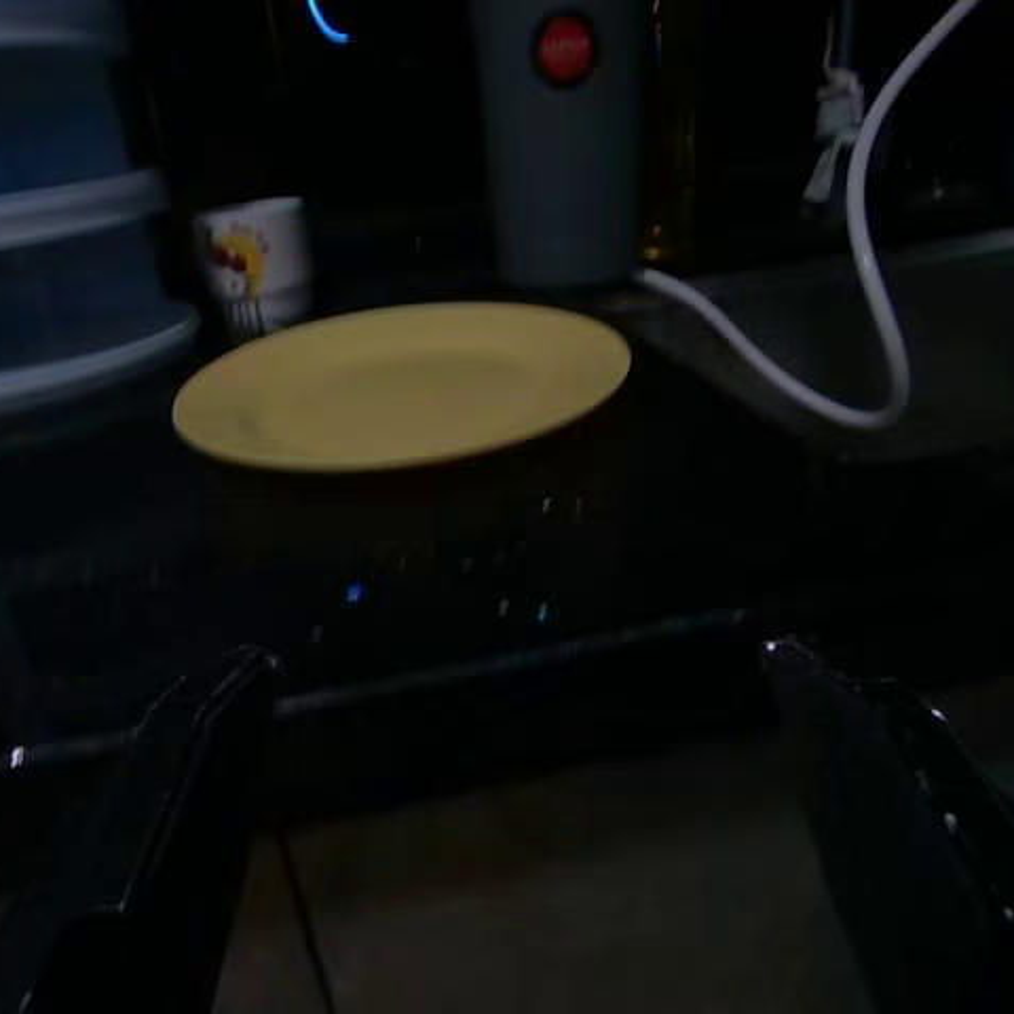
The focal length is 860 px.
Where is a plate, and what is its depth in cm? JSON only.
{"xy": [438, 381], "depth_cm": 45.0}
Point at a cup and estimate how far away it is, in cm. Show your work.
Pixel: (250, 243)
Opposite edges: (205, 277), (309, 260)
Apparent size = √((309 - 205)² + (277 - 260)²) = 105 px
True size ≈ 7.5 cm
Depth = focal length · true size / apparent size = 860 · 7.5 / 105 = 61.4 cm
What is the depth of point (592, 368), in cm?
40.6
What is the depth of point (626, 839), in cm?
28.3
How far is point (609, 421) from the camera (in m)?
0.368
